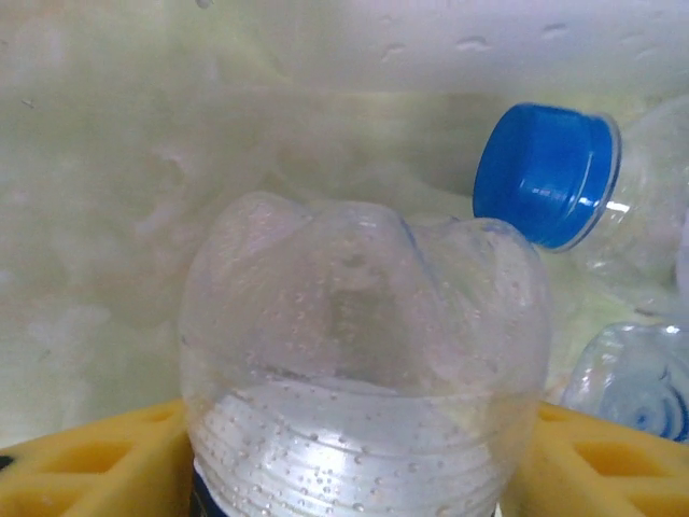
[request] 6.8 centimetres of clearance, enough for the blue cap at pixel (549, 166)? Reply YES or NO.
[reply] YES.
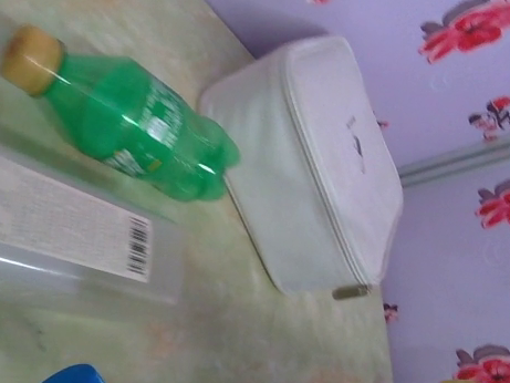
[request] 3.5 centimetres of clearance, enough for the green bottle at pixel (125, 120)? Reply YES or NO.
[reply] NO.
